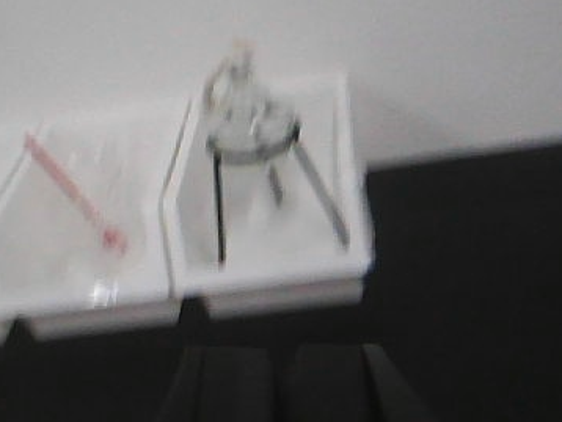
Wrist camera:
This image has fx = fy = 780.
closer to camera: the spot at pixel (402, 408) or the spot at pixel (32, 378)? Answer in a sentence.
Of the spot at pixel (402, 408) and the spot at pixel (32, 378), the camera is closer to the spot at pixel (402, 408).
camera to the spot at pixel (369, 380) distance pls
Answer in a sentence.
Looking through the camera, the spot at pixel (369, 380) is about 10.7 centimeters away.
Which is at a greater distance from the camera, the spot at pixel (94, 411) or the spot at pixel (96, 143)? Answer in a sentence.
Measured from the camera, the farther of the spot at pixel (94, 411) and the spot at pixel (96, 143) is the spot at pixel (96, 143).
